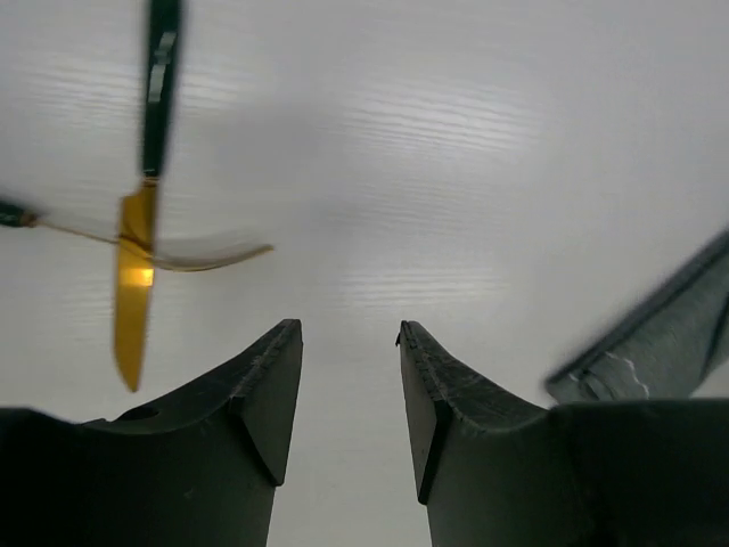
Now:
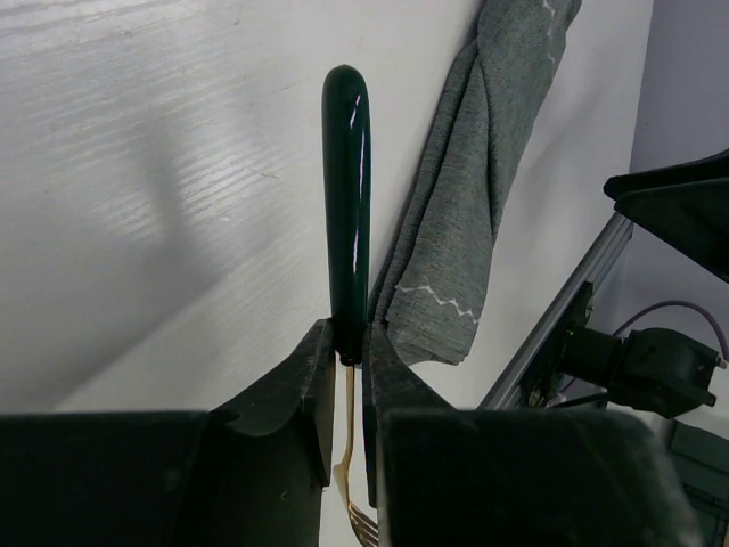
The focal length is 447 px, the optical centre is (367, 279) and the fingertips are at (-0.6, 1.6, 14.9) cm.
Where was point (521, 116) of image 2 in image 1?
out of view
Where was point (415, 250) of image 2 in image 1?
[633, 335]
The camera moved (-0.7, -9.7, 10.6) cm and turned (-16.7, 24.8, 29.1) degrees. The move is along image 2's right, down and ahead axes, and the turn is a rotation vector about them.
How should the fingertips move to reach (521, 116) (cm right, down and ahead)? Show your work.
Match in image 1: out of view, so can't triangulate
Depth by eye ≈ 26.6 cm
Right of the camera = (x − centre x) × depth / focal length = (521 − 367) × 26.6 / 447 = 9.2 cm
Down from the camera = (y − centre y) × depth / focal length = (116 − 279) × 26.6 / 447 = -9.7 cm
Offset = (right, down, depth) − fingertips = (9.2, -9.7, 26.6) − (-0.6, 1.6, 14.9) = (9.8, -11.3, 11.7) cm
Between the fingers? no
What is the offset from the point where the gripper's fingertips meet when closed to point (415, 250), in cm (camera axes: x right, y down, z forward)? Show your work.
Match in image 1: (633, 335)
Lens distortion: small
Without the rotation = (633, 335) rotated by (16.7, -24.8, -29.1) degrees = (388, 130)
Disparity in y = 130 − 250 = -120 px
Pixels from centre = 130 − 279 = -149 px
Depth = (focal length × move down − pixels from centre × move ahead) / disparity = (447 × (-9.7) − (-149) × 10.6) / (-120) = (-4335.9 − (-1579.4)) / (-120) = -2756.5 / (-120) = 23.0 cm
Right of the camera = (x − centre x) × depth / focal length = (415 − 367) × 23.0 / 447 = 2.5 cm
Down from the camera = (y − centre y) × depth / focal length = (250 − 279) × 23.0 / 447 = -1.5 cm
Offset = (right, down, depth) − fingertips = (2.5, -1.5, 23.0) − (-0.6, 1.6, 14.9) = (3.1, -3.1, 8.1) cm
Between the fingers? no
